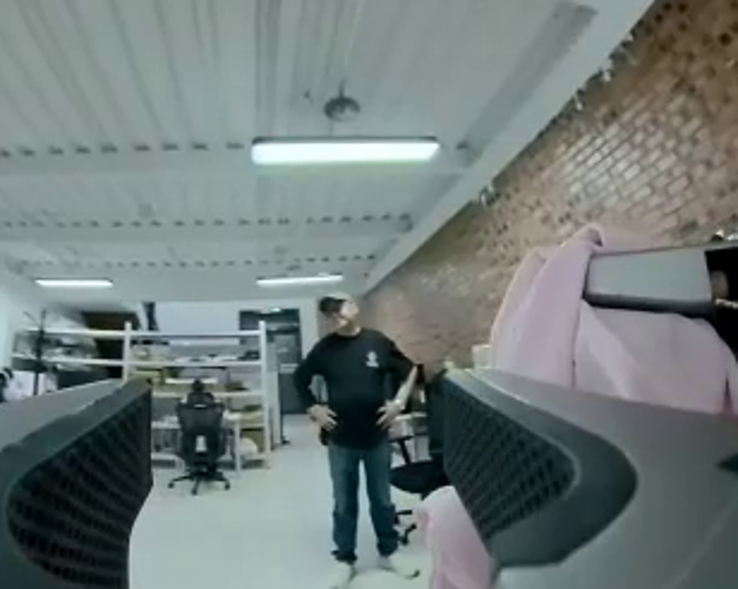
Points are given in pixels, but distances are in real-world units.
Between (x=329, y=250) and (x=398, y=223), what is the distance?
1.177 metres

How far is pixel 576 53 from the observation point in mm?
1665

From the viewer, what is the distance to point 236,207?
355.5 cm

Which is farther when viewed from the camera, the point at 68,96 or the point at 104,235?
the point at 104,235

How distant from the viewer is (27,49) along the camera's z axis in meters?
1.130

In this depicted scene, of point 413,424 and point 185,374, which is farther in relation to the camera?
point 185,374

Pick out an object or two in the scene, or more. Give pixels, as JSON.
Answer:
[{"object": "pink clothing", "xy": [593, 319]}]

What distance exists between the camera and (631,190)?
1616mm

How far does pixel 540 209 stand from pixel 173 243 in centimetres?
376.3

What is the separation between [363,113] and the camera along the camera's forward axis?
235.8 cm

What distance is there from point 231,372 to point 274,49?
14.287ft

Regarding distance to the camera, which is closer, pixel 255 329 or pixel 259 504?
pixel 259 504

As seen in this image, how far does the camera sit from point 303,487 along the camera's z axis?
3.890 m

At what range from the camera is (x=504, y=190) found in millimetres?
2607

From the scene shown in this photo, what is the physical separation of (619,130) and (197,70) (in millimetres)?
2380

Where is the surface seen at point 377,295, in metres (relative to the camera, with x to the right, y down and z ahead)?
(0.138, 0.025, 5.928)

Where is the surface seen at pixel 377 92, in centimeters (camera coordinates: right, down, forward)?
(9.3, -133.4, 215.2)

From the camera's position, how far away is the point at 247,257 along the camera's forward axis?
4941 millimetres
